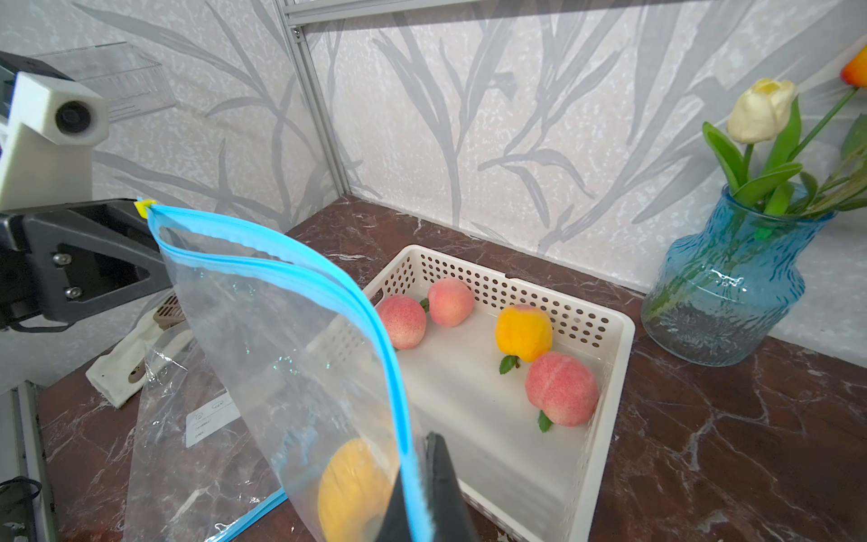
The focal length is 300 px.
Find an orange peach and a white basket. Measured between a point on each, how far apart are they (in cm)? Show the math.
Orange peach: pixel (449, 296), depth: about 45.5 cm
White basket: pixel (531, 477), depth: about 33.5 cm
Gap across the image: about 19.4 cm
Depth gap = 45.5 - 33.5 = 12.0 cm
Distance = sqrt(gap across the image^2 + depth gap^2) = sqrt(19.4^2 + 12.0^2) = 22.8 cm
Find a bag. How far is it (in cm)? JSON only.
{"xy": [203, 480], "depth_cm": 38.0}
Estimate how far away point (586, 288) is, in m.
0.515
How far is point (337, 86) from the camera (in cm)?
71.3
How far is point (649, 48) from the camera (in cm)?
36.8
